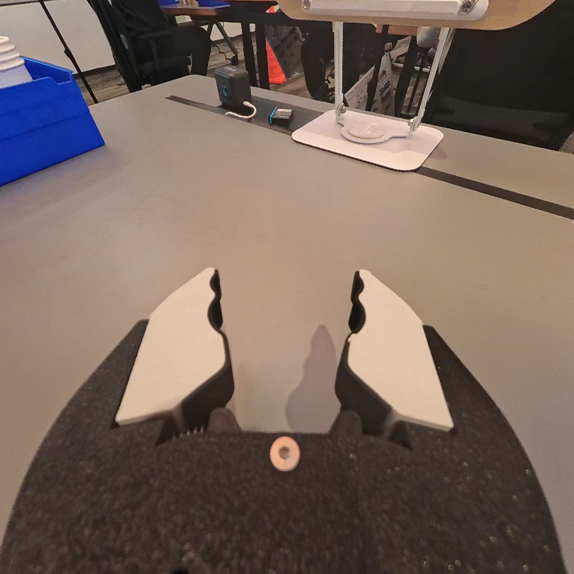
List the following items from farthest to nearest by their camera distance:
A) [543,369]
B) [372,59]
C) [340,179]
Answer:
[372,59]
[340,179]
[543,369]

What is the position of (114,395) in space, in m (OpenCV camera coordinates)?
(-0.045, 0.028, 0.063)

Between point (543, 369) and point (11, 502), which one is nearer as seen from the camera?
point (11, 502)

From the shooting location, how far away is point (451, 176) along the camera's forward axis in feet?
1.112

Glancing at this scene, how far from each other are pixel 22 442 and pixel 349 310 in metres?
0.258

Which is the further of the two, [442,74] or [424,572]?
[442,74]

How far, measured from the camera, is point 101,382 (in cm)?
6.6

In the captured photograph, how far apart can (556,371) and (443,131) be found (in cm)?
42.2

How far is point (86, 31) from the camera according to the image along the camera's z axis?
3449 mm

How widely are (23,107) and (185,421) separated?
0.530m

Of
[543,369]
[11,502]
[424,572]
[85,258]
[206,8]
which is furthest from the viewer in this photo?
[206,8]

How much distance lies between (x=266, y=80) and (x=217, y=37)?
392.2 centimetres

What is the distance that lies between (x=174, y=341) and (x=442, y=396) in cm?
8.1

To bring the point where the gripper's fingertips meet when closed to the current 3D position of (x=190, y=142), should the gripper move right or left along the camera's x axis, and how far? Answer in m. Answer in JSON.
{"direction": "left", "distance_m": 0.175}

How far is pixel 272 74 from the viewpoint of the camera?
310.1 centimetres

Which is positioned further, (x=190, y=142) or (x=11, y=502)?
(x=190, y=142)

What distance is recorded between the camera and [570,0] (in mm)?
623

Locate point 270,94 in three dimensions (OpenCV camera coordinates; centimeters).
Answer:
(-4.0, -46.1, 57.8)

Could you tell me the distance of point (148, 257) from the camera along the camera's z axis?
26.6 cm

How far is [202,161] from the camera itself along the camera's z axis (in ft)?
1.290

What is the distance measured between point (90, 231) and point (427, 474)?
0.381 meters

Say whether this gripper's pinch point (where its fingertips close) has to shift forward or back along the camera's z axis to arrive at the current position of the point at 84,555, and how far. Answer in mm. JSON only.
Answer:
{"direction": "back", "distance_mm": 107}

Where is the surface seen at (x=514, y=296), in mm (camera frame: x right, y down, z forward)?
(207, 9, 219)

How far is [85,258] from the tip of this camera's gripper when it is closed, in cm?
25.8

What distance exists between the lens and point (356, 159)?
37.7 cm

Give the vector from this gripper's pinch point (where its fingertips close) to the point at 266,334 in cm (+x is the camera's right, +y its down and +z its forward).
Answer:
(-1.7, 5.0, 6.3)

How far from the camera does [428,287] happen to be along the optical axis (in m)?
0.229
